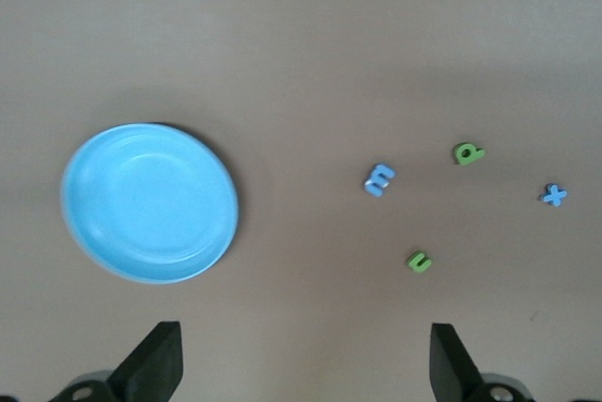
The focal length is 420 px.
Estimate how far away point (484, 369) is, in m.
0.619
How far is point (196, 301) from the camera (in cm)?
56.2
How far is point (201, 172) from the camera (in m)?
0.502
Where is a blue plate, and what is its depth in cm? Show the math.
Location: (148, 198)
Opposite edges: (88, 141), (211, 264)
Apparent size = √((211 − 88)² + (264 − 141)²) = 174 px
Actual size ≈ 19.8 cm
Depth = focal length × actual size ÷ apparent size = 420 × 19.8 ÷ 174 = 47.8 cm
